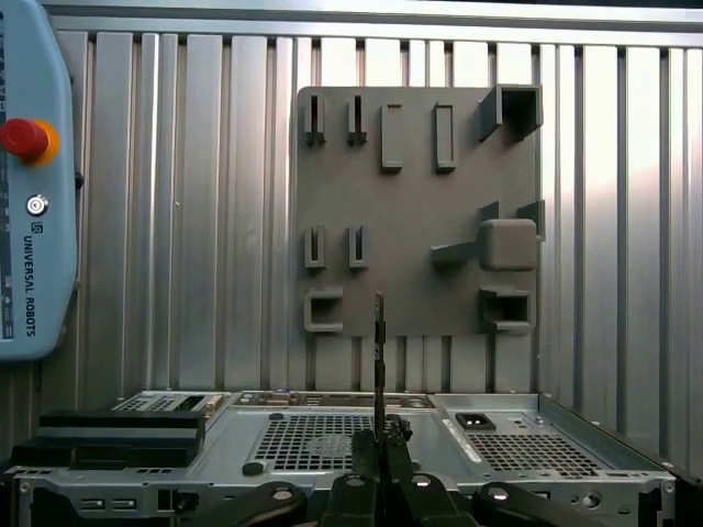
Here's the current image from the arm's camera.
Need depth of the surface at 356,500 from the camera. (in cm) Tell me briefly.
From the lens, the surface at 356,500 is about 10.3 cm away.
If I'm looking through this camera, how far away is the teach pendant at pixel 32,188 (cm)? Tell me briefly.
The distance between the lens and the teach pendant at pixel 32,188 is 33.7 cm.
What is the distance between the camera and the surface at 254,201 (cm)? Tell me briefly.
The surface at 254,201 lies at roughly 37.7 cm from the camera.
